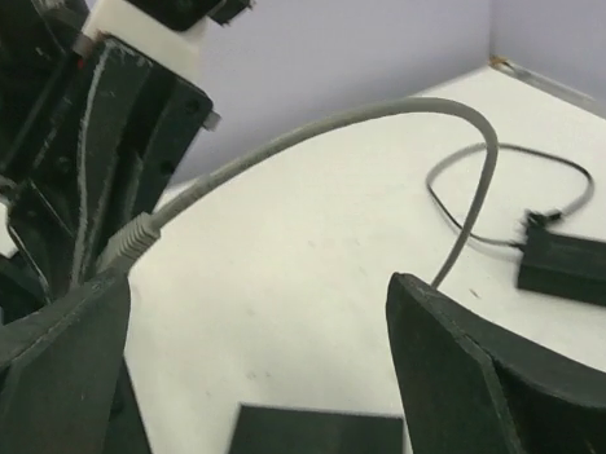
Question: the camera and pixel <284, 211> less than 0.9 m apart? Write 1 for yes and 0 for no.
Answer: 1

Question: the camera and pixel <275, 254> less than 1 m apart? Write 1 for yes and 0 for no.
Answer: 1

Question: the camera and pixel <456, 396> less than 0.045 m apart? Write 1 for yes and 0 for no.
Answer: 0

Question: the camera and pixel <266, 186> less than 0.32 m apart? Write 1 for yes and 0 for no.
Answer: 0

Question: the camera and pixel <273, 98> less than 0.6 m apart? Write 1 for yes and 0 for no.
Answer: 0

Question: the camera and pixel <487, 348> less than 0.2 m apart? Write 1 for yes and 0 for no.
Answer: 1

